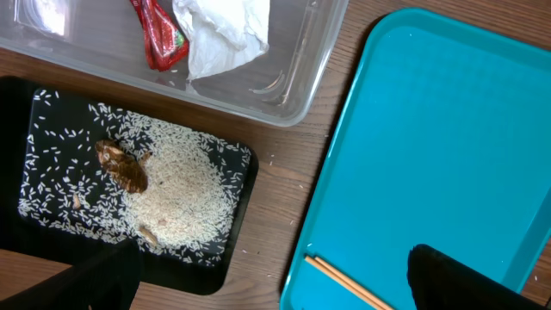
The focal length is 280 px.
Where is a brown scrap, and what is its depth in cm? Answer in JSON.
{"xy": [121, 166], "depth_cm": 30.5}
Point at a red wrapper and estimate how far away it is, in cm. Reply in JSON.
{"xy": [159, 39], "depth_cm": 27.3}
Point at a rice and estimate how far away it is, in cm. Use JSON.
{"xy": [182, 189], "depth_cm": 33.0}
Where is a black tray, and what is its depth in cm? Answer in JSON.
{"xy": [17, 113], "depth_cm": 30.4}
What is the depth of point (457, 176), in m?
0.341
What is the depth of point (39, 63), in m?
0.300
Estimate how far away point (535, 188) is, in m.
0.348
